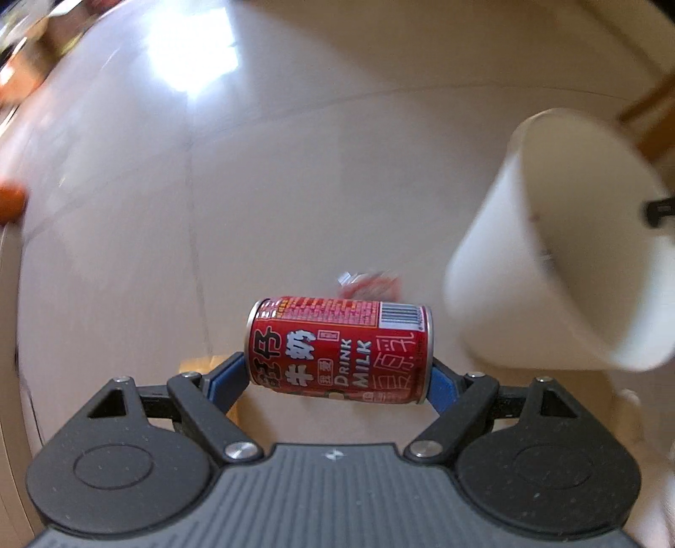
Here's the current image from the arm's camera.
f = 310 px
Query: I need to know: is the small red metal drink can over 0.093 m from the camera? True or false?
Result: true
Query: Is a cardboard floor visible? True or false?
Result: false
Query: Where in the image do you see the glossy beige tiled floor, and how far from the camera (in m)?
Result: <253, 169>, 0.537 m
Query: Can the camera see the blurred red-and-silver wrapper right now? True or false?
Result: true
